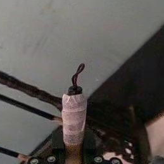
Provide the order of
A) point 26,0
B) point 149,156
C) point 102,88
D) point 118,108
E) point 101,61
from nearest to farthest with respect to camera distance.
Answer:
point 149,156, point 118,108, point 26,0, point 101,61, point 102,88

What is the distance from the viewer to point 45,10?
0.41 metres

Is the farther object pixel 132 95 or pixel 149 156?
pixel 132 95

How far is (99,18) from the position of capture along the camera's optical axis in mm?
418

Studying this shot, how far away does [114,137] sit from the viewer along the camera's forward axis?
0.32 metres

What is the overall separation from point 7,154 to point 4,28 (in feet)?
0.70

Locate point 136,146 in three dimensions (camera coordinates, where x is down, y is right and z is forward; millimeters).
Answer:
(82, 69, 334)

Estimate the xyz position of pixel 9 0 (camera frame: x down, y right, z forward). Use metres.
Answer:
(-0.134, -0.118, 0.390)

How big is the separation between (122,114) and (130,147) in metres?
0.05

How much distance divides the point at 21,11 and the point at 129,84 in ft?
0.74

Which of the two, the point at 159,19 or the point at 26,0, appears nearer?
the point at 26,0

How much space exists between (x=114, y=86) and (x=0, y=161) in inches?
21.25

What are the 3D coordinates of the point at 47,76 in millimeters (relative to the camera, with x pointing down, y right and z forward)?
(-12, -73, 526)

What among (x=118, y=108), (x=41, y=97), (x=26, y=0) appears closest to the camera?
(x=41, y=97)

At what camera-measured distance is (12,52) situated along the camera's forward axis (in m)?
0.47

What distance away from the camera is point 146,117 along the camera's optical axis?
37.4 centimetres

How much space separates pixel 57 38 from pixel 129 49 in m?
0.14

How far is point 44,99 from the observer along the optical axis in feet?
0.96

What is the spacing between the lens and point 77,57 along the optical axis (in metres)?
0.48

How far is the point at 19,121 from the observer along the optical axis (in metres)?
0.66

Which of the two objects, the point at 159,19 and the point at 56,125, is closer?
the point at 159,19

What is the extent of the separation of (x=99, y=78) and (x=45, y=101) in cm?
24.7

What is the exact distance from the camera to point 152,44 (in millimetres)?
424
